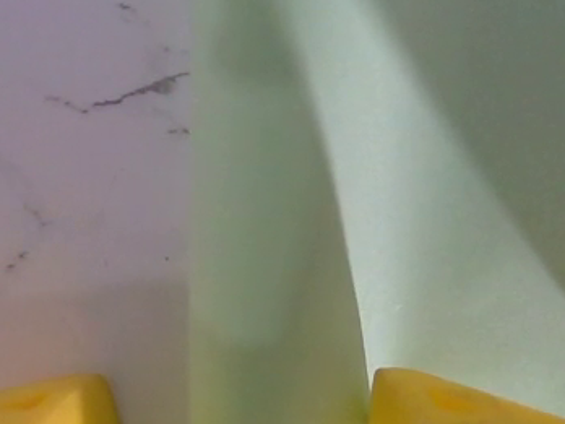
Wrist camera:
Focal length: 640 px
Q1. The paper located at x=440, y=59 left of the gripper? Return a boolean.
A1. false

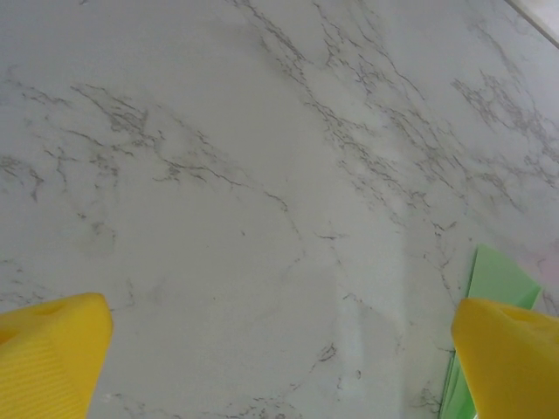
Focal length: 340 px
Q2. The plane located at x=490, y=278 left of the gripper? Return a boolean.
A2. false

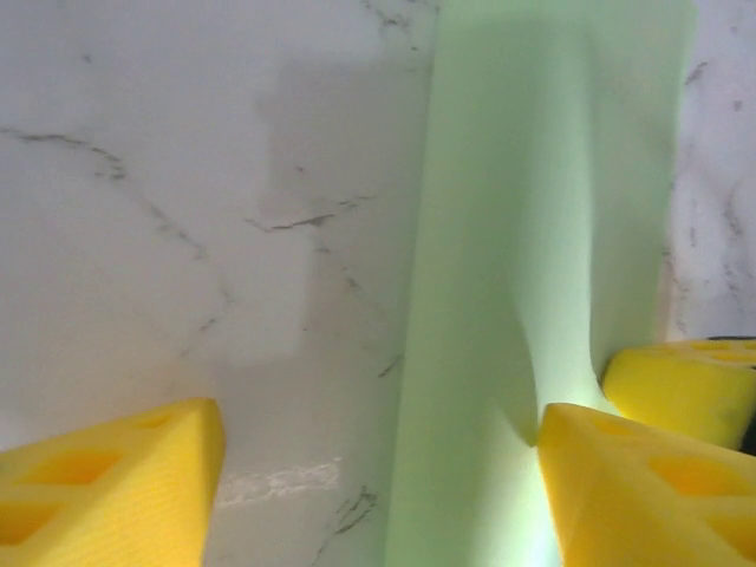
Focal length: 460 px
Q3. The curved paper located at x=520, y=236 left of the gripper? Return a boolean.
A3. false

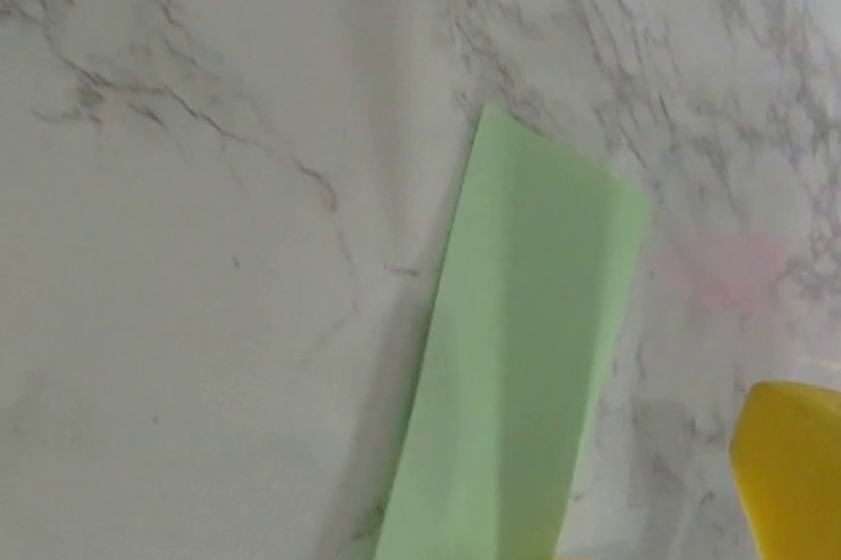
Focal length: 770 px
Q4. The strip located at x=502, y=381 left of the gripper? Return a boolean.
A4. false

